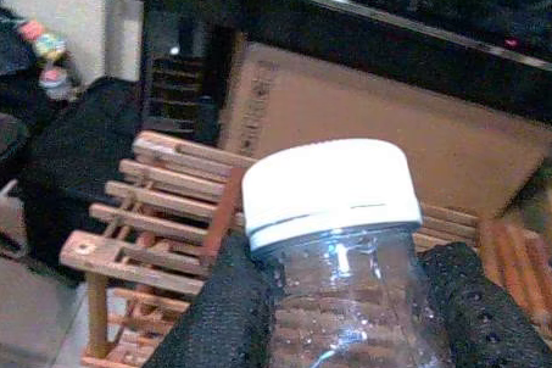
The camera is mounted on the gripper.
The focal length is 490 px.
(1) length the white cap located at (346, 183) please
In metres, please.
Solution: 0.029 m, roughly.
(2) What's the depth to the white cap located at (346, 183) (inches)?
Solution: 3.1 in.
